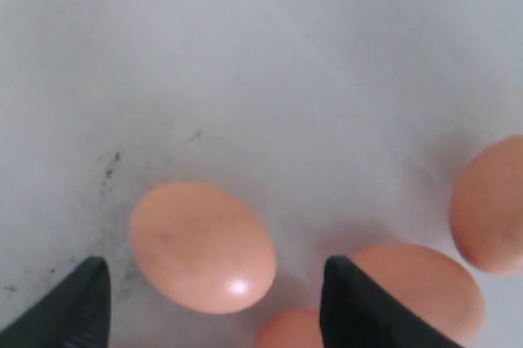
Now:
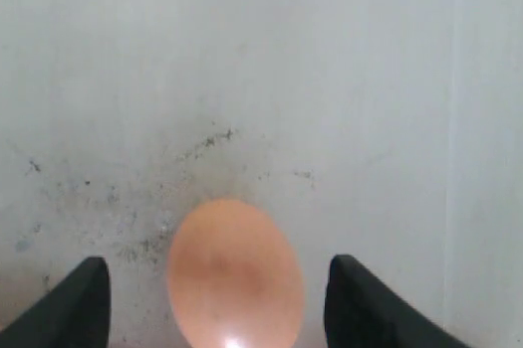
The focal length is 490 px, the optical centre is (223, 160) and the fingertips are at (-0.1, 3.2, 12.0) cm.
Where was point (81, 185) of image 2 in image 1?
[50, 274]
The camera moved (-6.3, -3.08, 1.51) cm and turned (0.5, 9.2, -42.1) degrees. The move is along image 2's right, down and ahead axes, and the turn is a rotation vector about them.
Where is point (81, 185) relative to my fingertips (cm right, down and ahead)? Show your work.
In image 1: (50, 274)
Lens distortion: small
Corrected for the turn = (50, 274) rotated by (-0.5, -9.2, 42.1) degrees = (-75, 101)
Parallax in x = -75 - 81 = -156 px
Pixels from centre = -75 - 223 = -298 px
Depth = (focal length · move right - pixels from centre · move ahead) / parallax = (490 · (-6.3) - (-298) · 1.51) / (-156) = (-3087 - (-449.98)) / (-156) = -2637.02 / (-156) = 16.9 cm
Right of the camera = (x - centre x) · depth / focal length = (81 - 223) · 16.9 / 490 = -4.9 cm
Down from the camera = (y - centre y) · depth / focal length = (185 - 160) · 16.9 / 490 = 0.9 cm
From the fingertips = (right, down, depth) - fingertips = (-4.9, 0.9, 16.9) - (-0.1, 3.2, 12.0) = (-4.8, -2.3, 4.9) cm
Between the fingers? no
